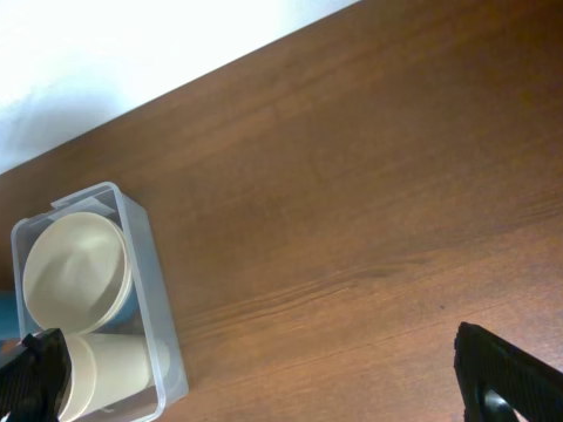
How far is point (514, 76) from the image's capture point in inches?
21.39

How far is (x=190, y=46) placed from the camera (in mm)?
592

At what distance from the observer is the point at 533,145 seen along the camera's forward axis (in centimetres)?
51.4

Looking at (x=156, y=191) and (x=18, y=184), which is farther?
(x=18, y=184)

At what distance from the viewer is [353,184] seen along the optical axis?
0.548 m

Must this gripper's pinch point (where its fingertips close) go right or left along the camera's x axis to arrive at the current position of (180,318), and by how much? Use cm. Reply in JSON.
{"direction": "left", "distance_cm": 14.1}

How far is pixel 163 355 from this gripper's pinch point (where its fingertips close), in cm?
43.5

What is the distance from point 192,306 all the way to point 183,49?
401 mm

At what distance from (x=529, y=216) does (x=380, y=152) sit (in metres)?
0.197

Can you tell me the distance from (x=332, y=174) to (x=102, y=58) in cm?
38.7

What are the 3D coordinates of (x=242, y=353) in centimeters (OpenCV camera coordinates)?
(-5.4, 19.4, 51.6)

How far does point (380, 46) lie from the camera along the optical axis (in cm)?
59.8

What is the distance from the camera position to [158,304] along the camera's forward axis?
1.699 ft

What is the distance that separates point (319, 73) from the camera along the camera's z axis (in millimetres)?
608

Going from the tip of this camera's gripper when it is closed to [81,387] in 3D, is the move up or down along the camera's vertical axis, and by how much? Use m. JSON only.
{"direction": "down", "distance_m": 0.131}

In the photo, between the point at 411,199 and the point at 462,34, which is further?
the point at 462,34

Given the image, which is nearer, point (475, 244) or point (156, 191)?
point (475, 244)

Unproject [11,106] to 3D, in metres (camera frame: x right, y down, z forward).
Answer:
(-0.431, -0.168, 0.568)

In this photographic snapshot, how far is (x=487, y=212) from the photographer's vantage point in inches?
19.81

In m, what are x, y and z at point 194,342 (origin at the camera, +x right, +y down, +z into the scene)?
(-0.125, 0.188, 0.532)

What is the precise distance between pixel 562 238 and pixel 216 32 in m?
0.548

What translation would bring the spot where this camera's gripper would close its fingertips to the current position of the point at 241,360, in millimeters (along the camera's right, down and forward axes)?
(-48, 169, 419)

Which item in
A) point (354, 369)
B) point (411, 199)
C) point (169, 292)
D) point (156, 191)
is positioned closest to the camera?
point (354, 369)

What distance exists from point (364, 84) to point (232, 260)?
0.330 m

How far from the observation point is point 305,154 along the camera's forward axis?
0.576m

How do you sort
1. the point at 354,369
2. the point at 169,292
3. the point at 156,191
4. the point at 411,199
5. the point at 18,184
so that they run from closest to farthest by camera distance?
the point at 354,369
the point at 411,199
the point at 169,292
the point at 156,191
the point at 18,184

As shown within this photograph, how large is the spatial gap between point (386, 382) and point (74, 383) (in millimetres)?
350
